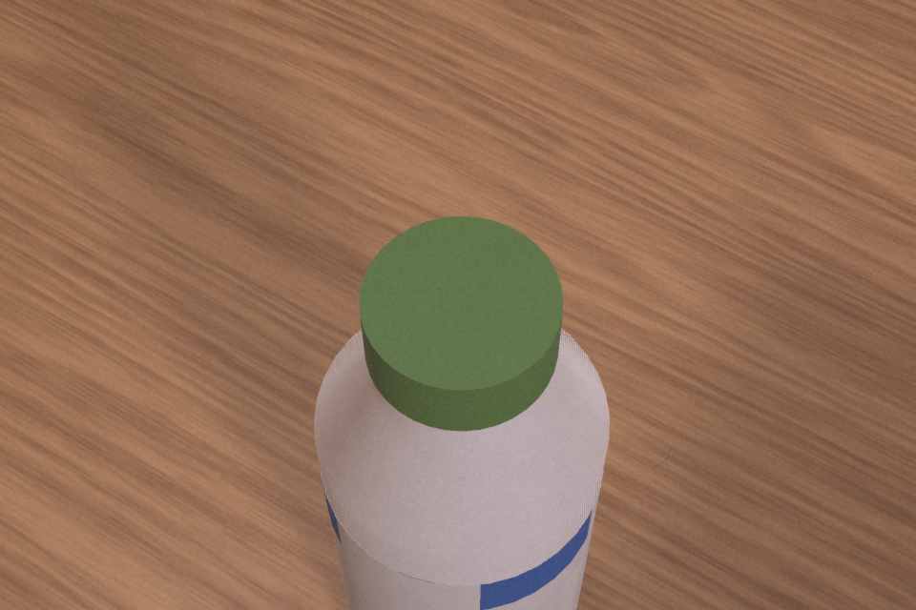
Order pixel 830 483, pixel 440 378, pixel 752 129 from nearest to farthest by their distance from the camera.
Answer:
pixel 440 378 → pixel 830 483 → pixel 752 129

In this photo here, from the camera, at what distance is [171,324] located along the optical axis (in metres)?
0.355

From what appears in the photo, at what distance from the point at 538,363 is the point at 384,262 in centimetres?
2.8

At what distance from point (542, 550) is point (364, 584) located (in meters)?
0.040

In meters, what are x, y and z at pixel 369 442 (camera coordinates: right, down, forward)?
(-0.014, 0.022, 0.226)

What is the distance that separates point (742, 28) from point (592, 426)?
0.204m

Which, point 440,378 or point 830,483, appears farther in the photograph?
point 830,483

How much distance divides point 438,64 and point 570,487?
0.634ft

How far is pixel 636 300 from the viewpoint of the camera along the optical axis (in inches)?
14.10

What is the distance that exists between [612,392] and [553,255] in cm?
4.1

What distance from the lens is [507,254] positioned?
0.707 ft

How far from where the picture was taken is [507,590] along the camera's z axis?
24.7 cm

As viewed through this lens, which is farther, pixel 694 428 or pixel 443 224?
pixel 694 428

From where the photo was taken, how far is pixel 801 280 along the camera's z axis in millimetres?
361

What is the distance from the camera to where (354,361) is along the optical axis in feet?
0.761

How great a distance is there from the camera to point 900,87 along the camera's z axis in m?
0.393

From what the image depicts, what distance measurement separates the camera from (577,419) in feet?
0.759

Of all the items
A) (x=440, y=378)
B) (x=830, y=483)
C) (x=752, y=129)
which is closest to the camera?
(x=440, y=378)

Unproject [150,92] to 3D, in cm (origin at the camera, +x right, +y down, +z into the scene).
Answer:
(-8.4, -5.8, 39.4)

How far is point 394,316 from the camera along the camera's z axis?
0.210 metres

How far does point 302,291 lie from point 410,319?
0.504 feet

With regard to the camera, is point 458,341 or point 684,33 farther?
point 684,33

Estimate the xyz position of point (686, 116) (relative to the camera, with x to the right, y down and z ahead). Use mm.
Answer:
(62, -51, 388)
